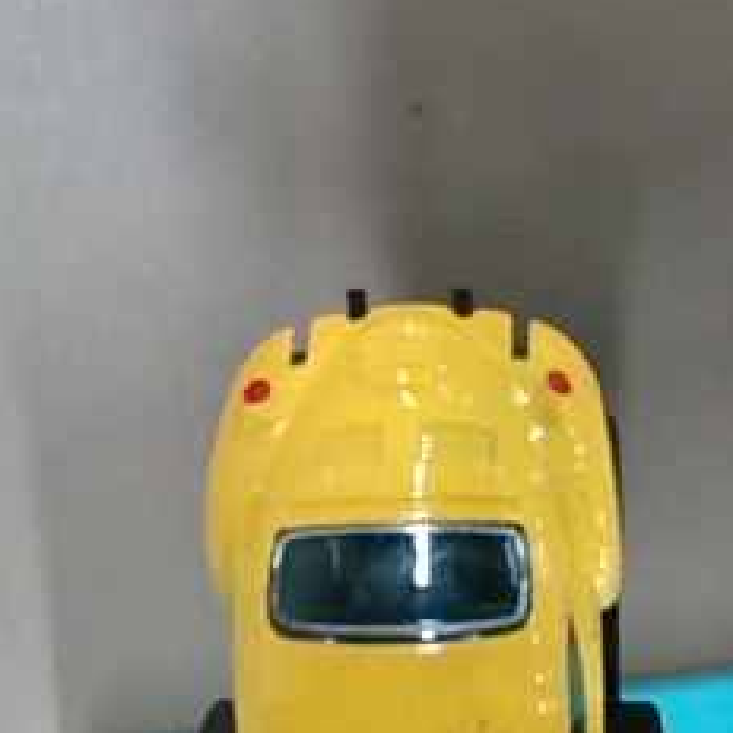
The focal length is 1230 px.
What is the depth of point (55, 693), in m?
0.302
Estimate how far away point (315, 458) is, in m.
0.129
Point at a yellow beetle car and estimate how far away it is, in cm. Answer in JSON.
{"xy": [410, 471], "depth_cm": 12.5}
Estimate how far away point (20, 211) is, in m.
0.260
